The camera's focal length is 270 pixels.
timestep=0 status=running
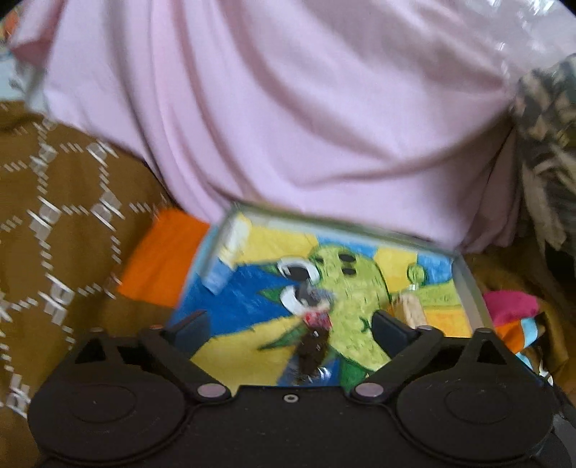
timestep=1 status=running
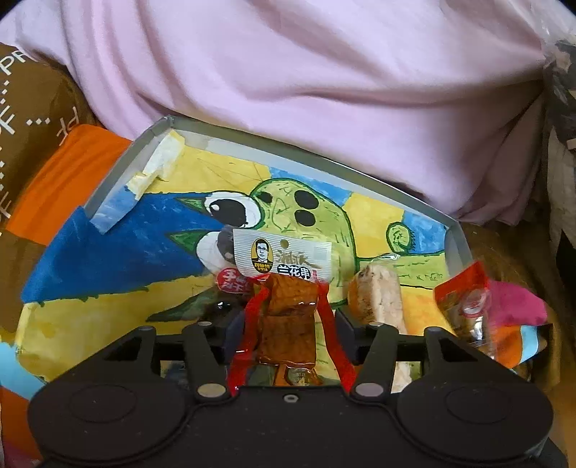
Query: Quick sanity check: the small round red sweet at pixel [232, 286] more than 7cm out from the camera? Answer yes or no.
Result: Yes
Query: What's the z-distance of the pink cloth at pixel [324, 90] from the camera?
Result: 22.4cm
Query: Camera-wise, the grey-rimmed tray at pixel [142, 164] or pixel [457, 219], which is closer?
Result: The grey-rimmed tray at pixel [142, 164]
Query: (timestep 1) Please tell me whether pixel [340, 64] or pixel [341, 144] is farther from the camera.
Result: Pixel [341, 144]
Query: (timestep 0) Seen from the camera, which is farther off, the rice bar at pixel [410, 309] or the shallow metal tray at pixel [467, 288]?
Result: The shallow metal tray
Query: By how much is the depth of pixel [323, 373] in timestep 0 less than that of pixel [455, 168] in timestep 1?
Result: 6.1cm
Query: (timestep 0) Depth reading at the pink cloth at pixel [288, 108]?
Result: 30.4cm
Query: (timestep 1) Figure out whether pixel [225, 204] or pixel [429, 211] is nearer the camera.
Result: Pixel [225, 204]
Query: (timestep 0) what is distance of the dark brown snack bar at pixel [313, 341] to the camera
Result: 25.3cm
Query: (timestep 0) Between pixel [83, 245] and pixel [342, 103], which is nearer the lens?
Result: Pixel [83, 245]
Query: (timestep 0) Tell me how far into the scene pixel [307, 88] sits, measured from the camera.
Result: 29.0cm
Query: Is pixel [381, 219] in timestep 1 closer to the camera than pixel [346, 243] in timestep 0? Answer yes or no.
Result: Yes
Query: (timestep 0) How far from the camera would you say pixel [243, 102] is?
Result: 29.1cm
